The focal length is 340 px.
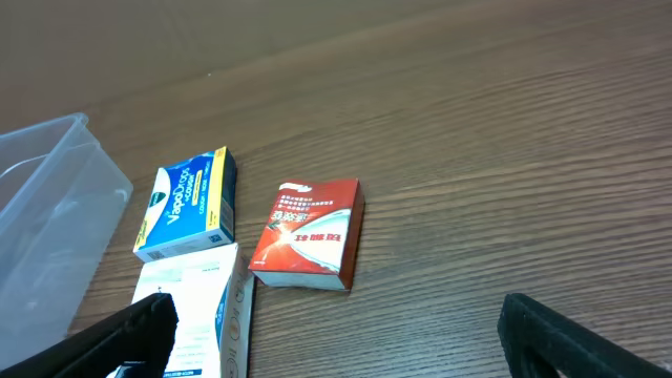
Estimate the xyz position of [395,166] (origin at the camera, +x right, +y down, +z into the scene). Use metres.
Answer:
(0.059, -0.020, 0.323)

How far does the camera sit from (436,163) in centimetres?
31.3

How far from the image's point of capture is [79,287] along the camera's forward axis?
308 millimetres

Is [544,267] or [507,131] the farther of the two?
[507,131]

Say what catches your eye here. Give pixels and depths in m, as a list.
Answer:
- white box (194,309): 0.226 m
- blue box (188,202): 0.315 m
- red box (311,233): 0.255 m

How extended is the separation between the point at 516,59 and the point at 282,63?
1.111ft

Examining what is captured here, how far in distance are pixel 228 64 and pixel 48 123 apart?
0.305 m

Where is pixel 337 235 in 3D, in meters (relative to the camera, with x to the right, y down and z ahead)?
(0.003, 0.035, 0.247)

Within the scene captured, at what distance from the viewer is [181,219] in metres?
0.302

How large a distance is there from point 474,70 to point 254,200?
0.293 metres

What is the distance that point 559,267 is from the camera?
0.724 ft

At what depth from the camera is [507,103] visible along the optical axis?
0.344m

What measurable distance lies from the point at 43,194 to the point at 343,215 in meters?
0.252

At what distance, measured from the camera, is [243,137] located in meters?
0.428

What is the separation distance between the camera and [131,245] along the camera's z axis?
1.123ft

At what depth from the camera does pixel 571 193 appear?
254 mm

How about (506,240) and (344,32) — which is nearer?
(506,240)

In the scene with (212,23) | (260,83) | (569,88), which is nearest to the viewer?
(569,88)
